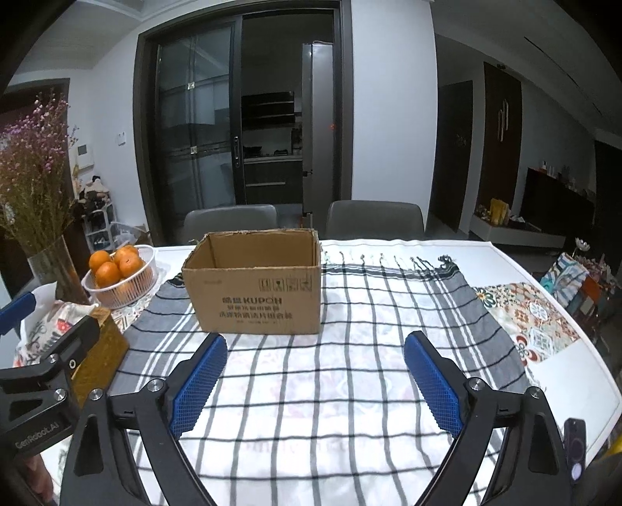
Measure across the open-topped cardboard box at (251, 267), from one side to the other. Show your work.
Real size: about 20.5 cm
Edge pixels: (251, 230), (251, 334)
Apparent size = 334 - 230 = 104 px
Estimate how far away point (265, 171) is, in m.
3.18
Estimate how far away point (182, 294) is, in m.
0.53
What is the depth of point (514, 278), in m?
0.57
